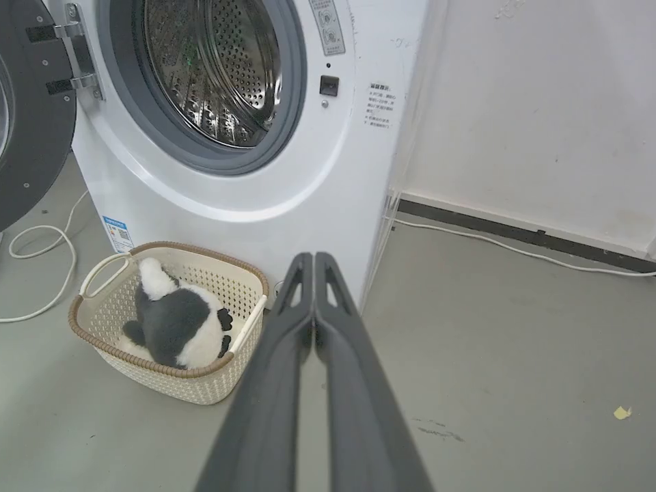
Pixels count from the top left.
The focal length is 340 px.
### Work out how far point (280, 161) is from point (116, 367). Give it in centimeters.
44.3 cm

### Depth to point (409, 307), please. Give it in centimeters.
78.5 cm

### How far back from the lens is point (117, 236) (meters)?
0.737 m

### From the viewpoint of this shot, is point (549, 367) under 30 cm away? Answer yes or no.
no

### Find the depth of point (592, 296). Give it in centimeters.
85.0 cm

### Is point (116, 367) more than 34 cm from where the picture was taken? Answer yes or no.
yes

